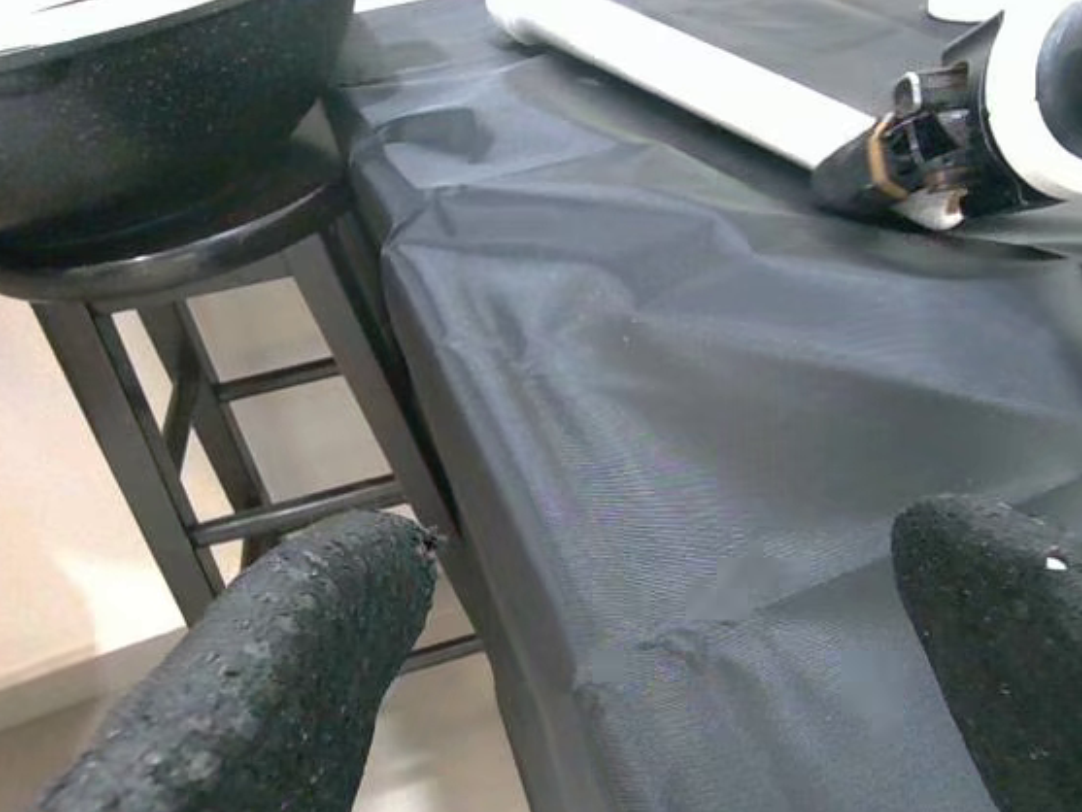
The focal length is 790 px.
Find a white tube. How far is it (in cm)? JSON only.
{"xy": [776, 113], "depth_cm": 34.4}
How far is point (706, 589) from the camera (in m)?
0.18
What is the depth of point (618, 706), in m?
0.16
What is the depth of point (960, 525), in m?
0.09
